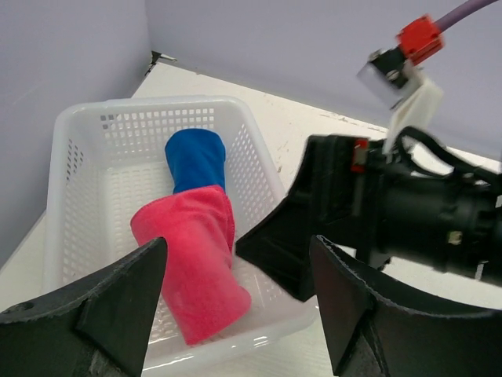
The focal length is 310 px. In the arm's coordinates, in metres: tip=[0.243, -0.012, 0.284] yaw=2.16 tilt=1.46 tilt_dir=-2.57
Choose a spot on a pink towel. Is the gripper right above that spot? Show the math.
Pink towel: at (206, 300)
Where the gripper would land: (215, 324)
Gap right in the picture ≈ -0.011 m
Gap up in the picture ≈ 0.022 m
Picture right, in the arm's axes = (cos(yaw), sin(yaw)) = (cos(2.16), sin(2.16)) = (-0.556, 0.831)
Picture up, in the arm's axes = (-sin(yaw), cos(yaw)) = (-0.831, -0.556)
Move = gap right · picture right + gap up · picture up = -0.011 · (-0.556, 0.831) + 0.022 · (-0.831, -0.556) = (-0.012, -0.021) m
New position = tip + move = (0.243, -0.012) + (-0.012, -0.021) = (0.231, -0.033) m
Distance to move = √((-0.012)² + (-0.021)²) = 0.024 m
Lined up (within 0.02 m)? 0.024 ≥ 0.02, so no
